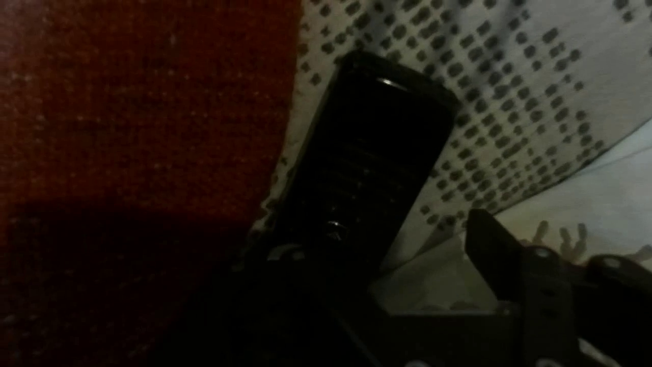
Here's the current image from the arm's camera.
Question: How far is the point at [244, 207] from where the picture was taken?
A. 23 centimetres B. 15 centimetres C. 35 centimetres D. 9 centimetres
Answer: B

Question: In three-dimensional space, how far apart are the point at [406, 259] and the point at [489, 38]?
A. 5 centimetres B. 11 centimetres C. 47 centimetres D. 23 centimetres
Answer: B

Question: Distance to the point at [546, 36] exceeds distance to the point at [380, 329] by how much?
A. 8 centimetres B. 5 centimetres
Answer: A

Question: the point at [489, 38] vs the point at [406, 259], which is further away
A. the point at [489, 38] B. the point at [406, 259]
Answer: B

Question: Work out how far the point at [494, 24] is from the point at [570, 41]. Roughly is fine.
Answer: 3 centimetres

